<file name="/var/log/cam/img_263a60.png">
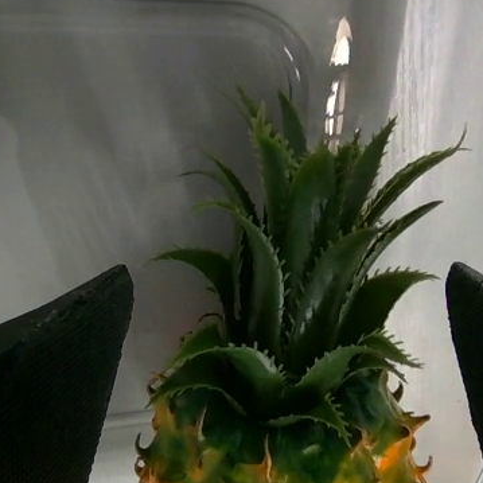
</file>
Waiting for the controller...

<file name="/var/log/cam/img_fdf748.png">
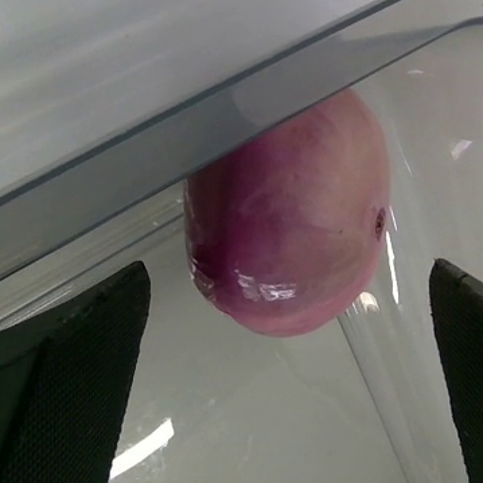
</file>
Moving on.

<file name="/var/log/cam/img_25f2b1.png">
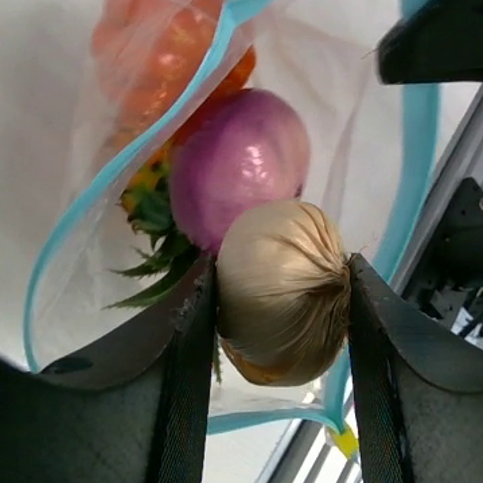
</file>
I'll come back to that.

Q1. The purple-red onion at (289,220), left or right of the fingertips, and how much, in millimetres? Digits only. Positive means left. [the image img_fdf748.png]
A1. -2

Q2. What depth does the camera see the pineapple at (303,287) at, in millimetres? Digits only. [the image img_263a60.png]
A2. 141

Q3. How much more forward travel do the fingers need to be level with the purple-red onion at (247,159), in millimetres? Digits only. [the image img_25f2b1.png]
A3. 73

